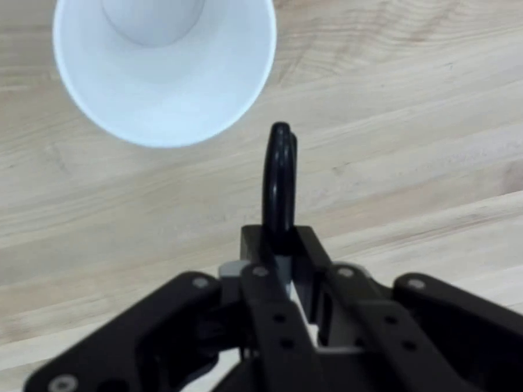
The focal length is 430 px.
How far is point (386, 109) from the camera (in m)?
0.333
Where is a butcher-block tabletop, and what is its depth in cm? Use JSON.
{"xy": [59, 245], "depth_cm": 37.0}
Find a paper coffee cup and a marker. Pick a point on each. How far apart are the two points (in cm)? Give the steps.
Paper coffee cup: pixel (167, 87), depth ≈ 23.0 cm
Marker: pixel (279, 174), depth ≈ 15.9 cm
Difference across the image ≈ 7.1 cm
Depth difference = 23.0 − 15.9 = 7.1 cm
Distance = √(difference across the image² + depth difference²) = √(7.1² + 7.1²) = 10.0 cm
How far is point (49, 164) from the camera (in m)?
0.318
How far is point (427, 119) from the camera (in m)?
0.345
